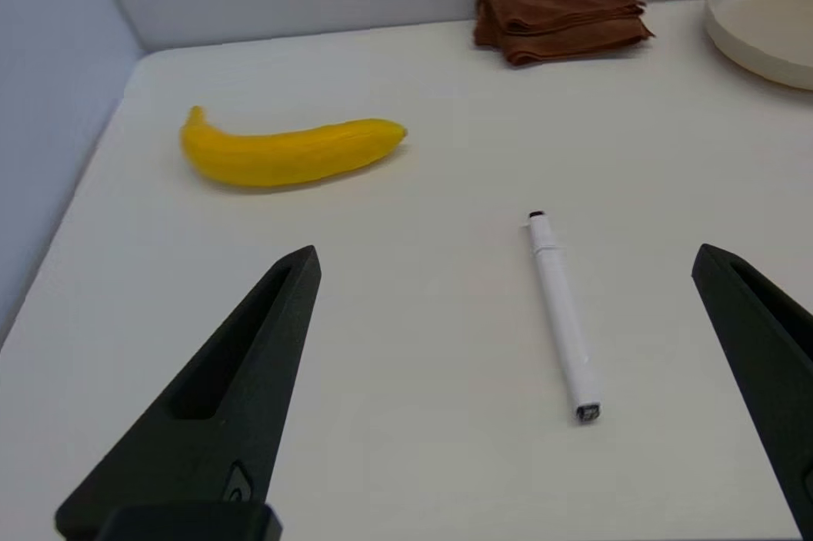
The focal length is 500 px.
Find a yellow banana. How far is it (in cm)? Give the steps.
Location: (284, 152)
Endpoints: (181, 144), (384, 158)
Apparent size = √((384 - 181)² + (158 - 144)²) = 203 px
Actual size ≈ 16.3 cm
Distance = focal length × actual size / apparent size = 500 × 16.3 / 203 = 40.1 cm
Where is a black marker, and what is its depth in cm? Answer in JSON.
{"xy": [563, 313], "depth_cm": 31.9}
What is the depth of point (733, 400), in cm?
28.2
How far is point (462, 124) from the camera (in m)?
0.442
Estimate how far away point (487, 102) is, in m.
0.459
